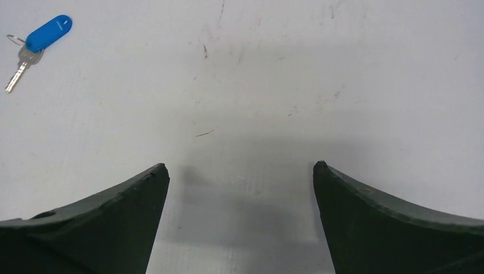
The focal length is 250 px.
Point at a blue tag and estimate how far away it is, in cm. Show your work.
Location: (56, 28)
Edge pixels: (26, 48), (71, 18)
Apparent span = √((71 - 26)² + (48 - 18)²) = 54 px
True span ≈ 4.7 cm
Distance = focal length · true span / apparent span = 250 · 4.7 / 54 = 21.8 cm
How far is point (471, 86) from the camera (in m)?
0.153
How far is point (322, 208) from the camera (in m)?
0.134
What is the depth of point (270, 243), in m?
0.153
